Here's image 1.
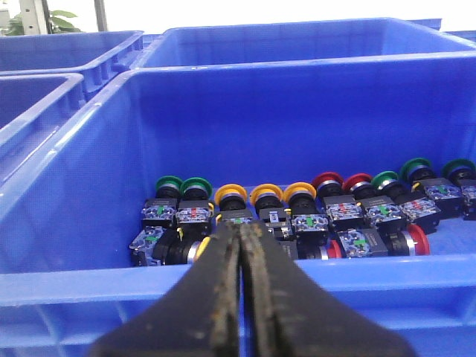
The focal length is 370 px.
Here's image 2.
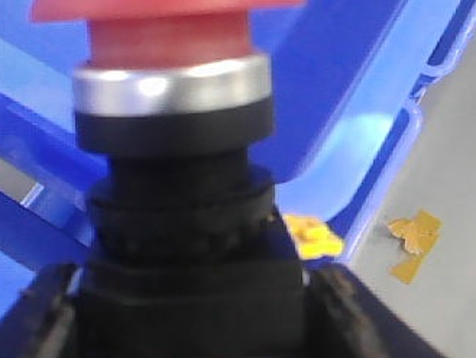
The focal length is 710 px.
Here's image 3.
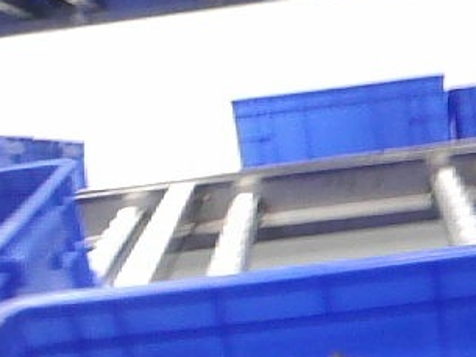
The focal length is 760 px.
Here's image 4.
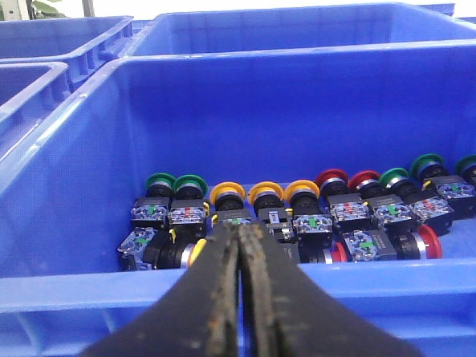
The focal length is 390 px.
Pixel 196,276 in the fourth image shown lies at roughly eight centimetres from the camera.
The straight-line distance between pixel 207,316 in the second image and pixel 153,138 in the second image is three centimetres.
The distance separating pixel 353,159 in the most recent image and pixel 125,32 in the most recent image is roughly forty centimetres.
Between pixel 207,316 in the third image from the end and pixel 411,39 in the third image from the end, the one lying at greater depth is pixel 411,39 in the third image from the end.
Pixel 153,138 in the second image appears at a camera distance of ten centimetres.
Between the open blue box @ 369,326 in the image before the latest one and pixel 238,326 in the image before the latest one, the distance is eight centimetres.
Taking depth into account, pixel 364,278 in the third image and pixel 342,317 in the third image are three centimetres apart.
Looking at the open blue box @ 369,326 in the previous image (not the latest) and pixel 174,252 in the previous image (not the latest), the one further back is pixel 174,252 in the previous image (not the latest).
